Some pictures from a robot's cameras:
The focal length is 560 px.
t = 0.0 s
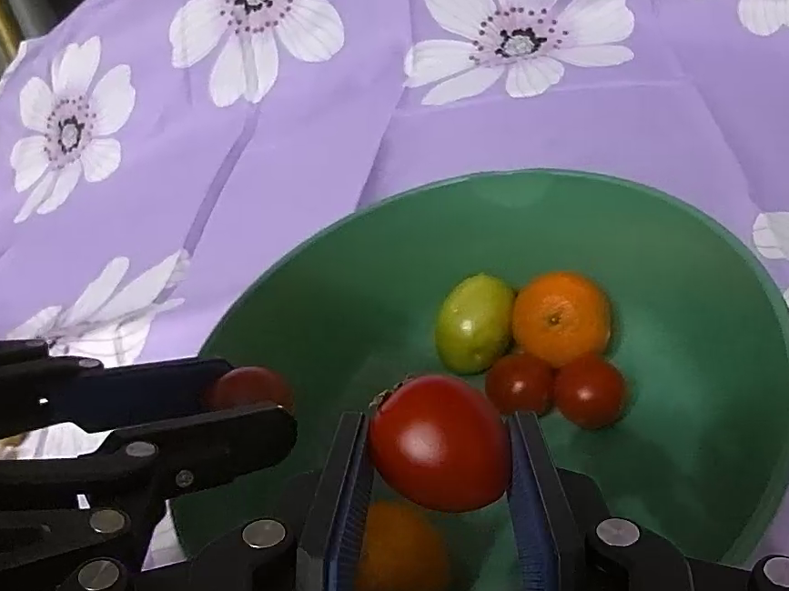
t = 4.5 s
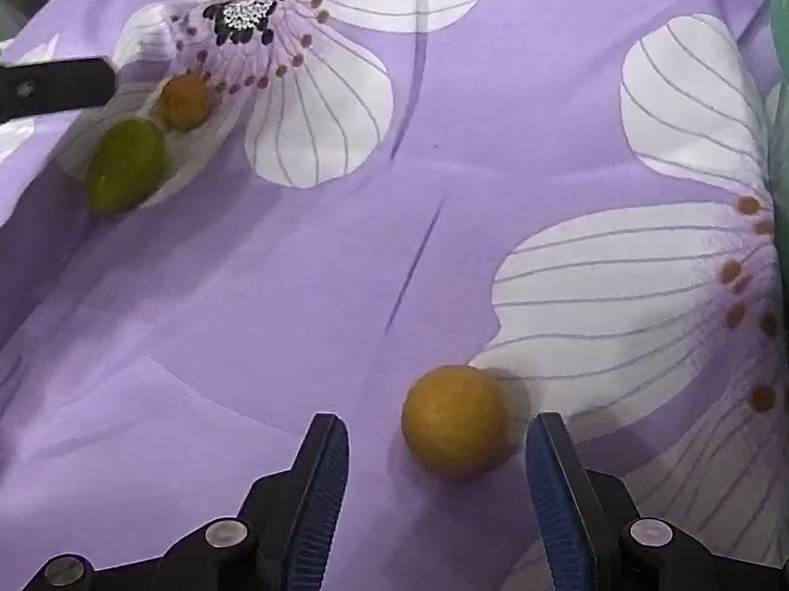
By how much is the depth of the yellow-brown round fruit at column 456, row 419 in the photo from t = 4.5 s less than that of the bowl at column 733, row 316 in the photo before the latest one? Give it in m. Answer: 0.045 m
